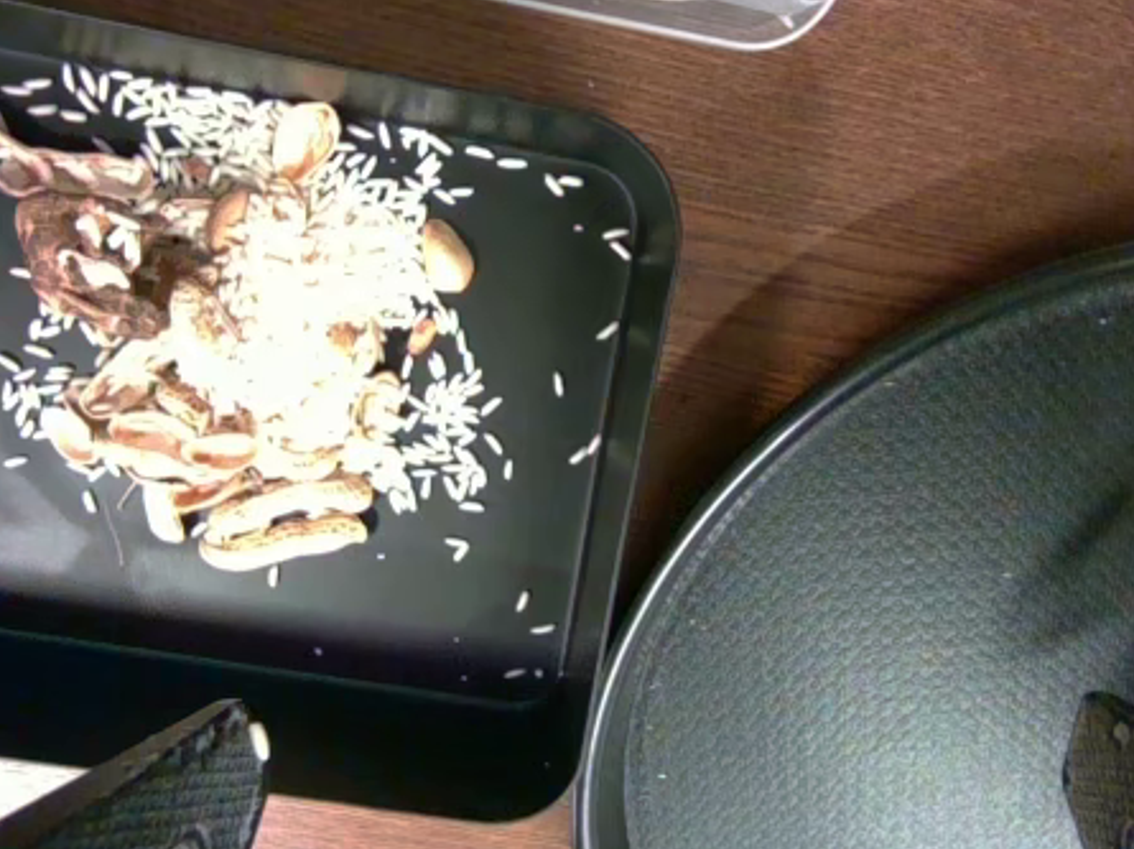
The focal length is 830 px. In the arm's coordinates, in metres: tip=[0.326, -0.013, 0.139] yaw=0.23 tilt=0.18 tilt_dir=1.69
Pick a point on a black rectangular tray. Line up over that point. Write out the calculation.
Black rectangular tray: at (49, 638)
Going straight down, the gripper lands at: (659, 423)
Offset right in the picture ≈ -0.187 m
Offset up in the picture ≈ -0.068 m
Picture right, in the arm's axes = (cos(yaw), sin(yaw)) = (cos(0.23), sin(0.23)) = (0.974, 0.228)
Picture up, in the arm's axes = (-sin(yaw), cos(yaw)) = (-0.228, 0.974)
Move = offset right × picture right + offset up × picture up = -0.187 × (0.974, 0.228) + (-0.068) × (-0.228, 0.974) = (-0.167, -0.109) m
New position = tip + move = (0.326, -0.013) + (-0.167, -0.109) = (0.159, -0.122) m
Length of the move = √((-0.167)² + (-0.109)²) = 0.199 m
Lined up already (within 0.02 m)? 0.199 ≥ 0.02, so no
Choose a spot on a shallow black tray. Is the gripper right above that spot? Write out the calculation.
Shallow black tray: at (1125, 490)
Going straight down, the gripper lands at: (659, 423)
Offset right in the picture ≈ 0.140 m
Offset up in the picture ≈ -0.019 m
Picture right, in the arm's axes = (cos(yaw), sin(yaw)) = (cos(0.23), sin(0.23)) = (0.974, 0.228)
Picture up, in the arm's axes = (-sin(yaw), cos(yaw)) = (-0.228, 0.974)
Move = offset right × picture right + offset up × picture up = 0.140 × (0.974, 0.228) + (-0.019) × (-0.228, 0.974) = (0.141, 0.013) m
New position = tip + move = (0.326, -0.013) + (0.141, 0.013) = (0.467, 0.000) m
Length of the move = √(0.141² + 0.013²) = 0.142 m
Lined up (within 0.02 m)? 0.142 ≥ 0.02, so no
